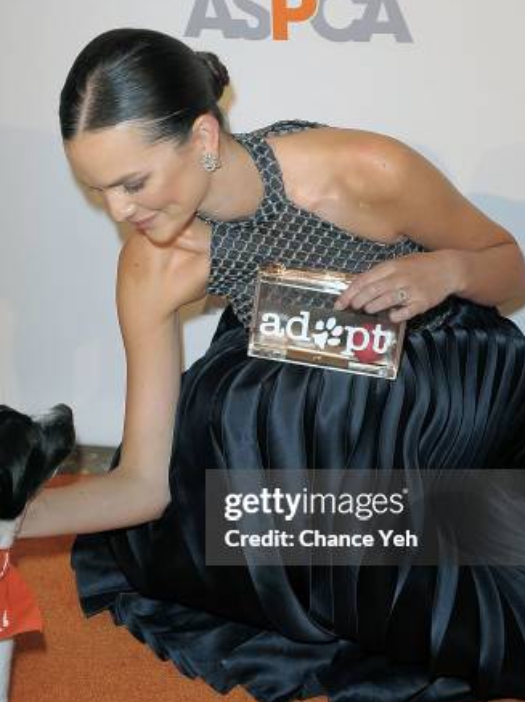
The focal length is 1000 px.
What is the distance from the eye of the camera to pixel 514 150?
2.19m

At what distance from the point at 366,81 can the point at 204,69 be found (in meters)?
0.71

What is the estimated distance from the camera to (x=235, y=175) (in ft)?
5.20

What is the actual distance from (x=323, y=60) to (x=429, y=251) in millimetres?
579

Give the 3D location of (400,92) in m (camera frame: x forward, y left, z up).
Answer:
(2.14, -0.29, 0.55)

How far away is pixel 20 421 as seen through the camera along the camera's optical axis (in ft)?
5.11

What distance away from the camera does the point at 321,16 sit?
2.07 m

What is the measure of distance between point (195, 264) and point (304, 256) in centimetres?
19

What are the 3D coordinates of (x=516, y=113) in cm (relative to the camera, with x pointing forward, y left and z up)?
(215, -54, 51)

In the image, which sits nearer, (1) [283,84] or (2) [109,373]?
(1) [283,84]

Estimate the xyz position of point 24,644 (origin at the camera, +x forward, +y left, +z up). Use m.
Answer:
(2.01, 0.48, -0.59)

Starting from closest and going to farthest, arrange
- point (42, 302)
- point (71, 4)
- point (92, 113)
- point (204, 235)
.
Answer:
point (92, 113)
point (204, 235)
point (71, 4)
point (42, 302)

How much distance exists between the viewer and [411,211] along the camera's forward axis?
1.66 meters

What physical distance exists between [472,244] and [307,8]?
0.65 meters

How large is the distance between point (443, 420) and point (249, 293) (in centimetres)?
41

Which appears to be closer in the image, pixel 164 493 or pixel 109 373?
pixel 164 493

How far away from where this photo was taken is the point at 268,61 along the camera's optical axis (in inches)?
83.7

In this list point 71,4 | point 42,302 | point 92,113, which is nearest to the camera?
point 92,113

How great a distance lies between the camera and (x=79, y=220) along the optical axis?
233cm

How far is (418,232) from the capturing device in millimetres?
1707

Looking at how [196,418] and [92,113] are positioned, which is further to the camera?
[196,418]

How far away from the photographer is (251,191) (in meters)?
1.62

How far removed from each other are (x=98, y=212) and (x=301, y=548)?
0.96 meters
